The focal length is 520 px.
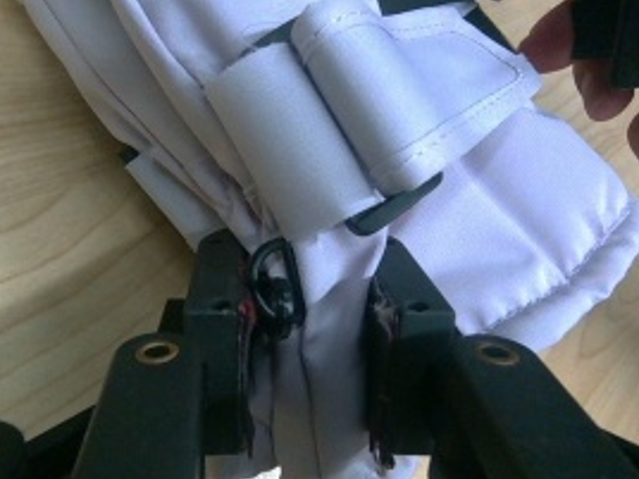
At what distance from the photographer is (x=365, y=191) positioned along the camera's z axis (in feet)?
0.252

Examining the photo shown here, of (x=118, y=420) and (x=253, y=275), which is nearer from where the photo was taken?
(x=118, y=420)

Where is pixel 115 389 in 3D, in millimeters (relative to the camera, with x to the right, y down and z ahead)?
(-25, 19, 61)

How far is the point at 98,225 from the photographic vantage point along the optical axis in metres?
0.115

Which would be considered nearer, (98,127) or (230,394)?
(230,394)

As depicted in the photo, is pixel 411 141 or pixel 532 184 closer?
pixel 411 141

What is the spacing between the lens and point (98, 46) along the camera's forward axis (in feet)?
0.288

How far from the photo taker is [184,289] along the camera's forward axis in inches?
4.84

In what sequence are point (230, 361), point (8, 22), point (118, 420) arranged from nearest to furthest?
point (118, 420), point (230, 361), point (8, 22)

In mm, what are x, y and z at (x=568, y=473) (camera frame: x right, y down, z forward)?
(25, 24, 55)

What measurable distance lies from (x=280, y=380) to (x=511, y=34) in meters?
0.244

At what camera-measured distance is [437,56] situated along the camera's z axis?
3.55 inches

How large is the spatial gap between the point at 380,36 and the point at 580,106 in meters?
0.246

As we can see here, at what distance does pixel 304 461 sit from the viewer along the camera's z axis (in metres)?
0.090

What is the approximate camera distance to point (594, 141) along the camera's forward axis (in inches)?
11.05

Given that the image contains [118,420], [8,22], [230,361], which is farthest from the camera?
[8,22]

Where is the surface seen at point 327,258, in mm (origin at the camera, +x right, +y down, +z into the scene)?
(1, 3, 84)

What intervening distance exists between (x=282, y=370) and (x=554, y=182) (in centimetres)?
8.2

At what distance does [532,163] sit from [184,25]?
0.286 feet

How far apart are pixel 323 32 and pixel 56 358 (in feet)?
0.265

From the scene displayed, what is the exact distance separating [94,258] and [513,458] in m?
0.092

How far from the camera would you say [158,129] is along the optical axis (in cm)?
8.9

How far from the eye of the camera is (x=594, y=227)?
0.130 metres
